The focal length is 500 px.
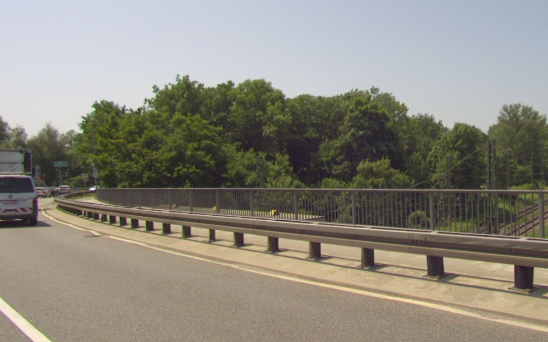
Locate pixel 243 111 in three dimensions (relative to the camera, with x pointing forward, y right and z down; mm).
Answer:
(77757, -4441, -8735)

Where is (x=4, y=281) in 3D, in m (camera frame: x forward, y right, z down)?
(8.63, -4.17, 1.70)

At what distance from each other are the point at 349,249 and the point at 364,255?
2.40 ft

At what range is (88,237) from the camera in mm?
16152

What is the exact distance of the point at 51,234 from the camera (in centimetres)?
1772

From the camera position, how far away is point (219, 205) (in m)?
17.8

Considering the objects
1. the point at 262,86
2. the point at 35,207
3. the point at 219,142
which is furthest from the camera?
the point at 262,86

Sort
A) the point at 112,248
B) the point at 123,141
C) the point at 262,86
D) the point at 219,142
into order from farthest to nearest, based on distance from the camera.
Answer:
the point at 262,86
the point at 219,142
the point at 123,141
the point at 112,248

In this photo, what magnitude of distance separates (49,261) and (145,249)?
7.13ft

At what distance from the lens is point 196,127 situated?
64.3m

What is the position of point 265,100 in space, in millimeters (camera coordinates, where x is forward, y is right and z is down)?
(77545, -1133, -10325)

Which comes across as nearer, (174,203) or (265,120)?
(174,203)

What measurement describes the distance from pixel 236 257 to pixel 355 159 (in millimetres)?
67931

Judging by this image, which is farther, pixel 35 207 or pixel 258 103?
pixel 258 103

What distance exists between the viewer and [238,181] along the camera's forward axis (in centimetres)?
6369

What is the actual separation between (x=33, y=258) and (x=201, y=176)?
145 feet

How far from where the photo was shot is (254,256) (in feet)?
33.1

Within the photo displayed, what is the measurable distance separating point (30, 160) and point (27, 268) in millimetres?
26035

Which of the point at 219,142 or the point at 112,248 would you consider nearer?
the point at 112,248

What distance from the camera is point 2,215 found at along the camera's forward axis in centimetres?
1961

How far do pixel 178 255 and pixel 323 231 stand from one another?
4240mm

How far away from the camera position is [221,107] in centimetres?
7945

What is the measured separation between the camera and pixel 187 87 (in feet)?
249
